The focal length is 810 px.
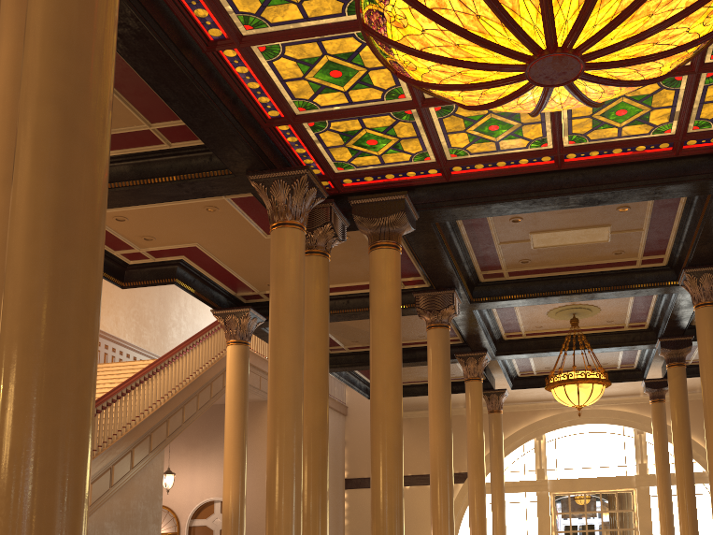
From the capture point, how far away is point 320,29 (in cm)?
690

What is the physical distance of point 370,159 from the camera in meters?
9.01

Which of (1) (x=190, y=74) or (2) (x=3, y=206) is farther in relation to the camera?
(1) (x=190, y=74)

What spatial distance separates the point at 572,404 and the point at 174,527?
34.2 feet

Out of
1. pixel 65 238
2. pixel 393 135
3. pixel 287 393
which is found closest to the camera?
pixel 65 238

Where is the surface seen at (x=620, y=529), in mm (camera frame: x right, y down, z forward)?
(7667, 7449, 21906)

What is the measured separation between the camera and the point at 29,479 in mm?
2985

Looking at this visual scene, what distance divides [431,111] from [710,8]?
9.11ft

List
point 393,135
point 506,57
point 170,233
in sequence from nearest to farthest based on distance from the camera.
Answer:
point 506,57 < point 393,135 < point 170,233

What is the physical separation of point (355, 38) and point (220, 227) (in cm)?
439

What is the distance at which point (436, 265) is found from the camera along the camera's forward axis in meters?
11.2

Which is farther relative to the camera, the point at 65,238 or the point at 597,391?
the point at 597,391

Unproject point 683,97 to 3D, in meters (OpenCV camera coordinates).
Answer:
(3.08, -1.61, 7.75)

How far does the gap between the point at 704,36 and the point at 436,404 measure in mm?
6753

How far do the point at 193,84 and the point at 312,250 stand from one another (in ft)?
8.55

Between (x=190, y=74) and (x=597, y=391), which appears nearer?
(x=190, y=74)

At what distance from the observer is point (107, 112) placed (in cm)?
364

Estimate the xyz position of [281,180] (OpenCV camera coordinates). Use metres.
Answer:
(-0.75, -0.86, 8.57)

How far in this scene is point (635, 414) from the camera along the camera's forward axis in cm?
2271

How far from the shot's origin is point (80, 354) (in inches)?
127

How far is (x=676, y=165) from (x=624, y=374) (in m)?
11.3

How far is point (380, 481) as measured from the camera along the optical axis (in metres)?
8.22

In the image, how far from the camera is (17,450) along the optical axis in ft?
9.91
